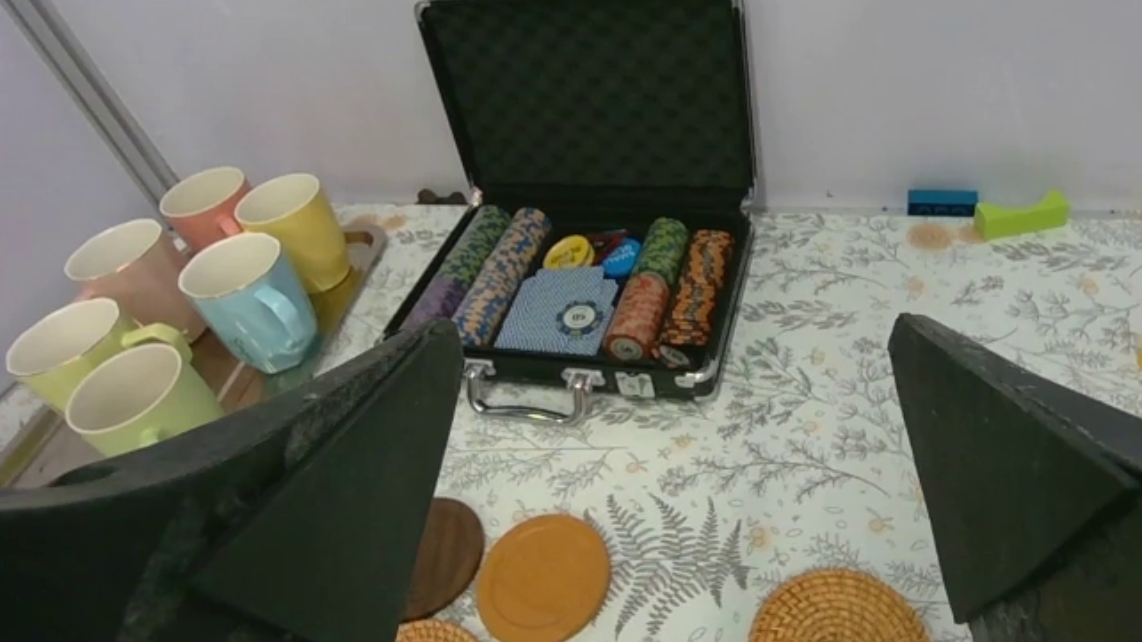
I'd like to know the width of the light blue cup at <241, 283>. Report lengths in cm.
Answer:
Approx. 8.0 centimeters.
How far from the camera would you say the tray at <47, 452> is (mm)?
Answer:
Approx. 669 millimeters.
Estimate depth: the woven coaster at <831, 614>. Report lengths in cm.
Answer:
Approx. 46.3 centimeters.
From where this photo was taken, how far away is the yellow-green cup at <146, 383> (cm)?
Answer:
Approx. 60.8 centimeters.
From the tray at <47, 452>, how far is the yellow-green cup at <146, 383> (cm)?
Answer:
Approx. 16.1 centimeters.
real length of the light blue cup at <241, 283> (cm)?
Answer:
Approx. 12.4 centimeters.
